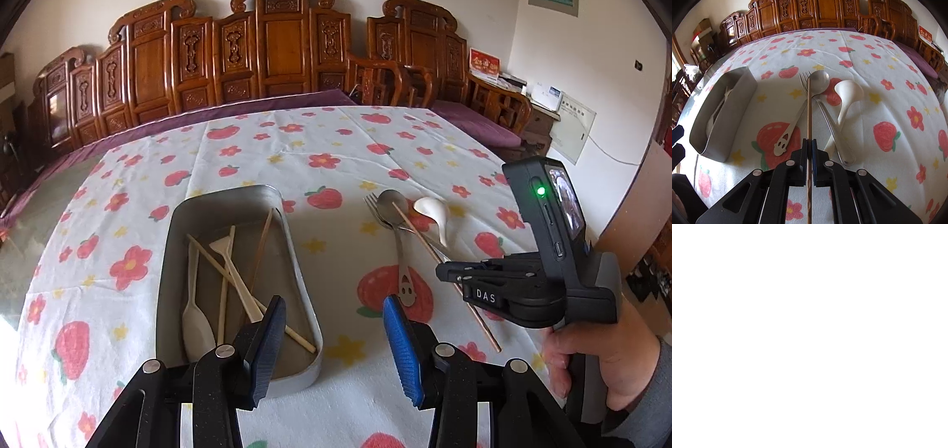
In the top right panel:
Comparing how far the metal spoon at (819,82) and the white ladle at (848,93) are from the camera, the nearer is the white ladle.
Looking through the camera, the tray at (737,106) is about 6.6 inches away.
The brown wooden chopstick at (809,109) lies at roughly 5.6 inches from the camera.
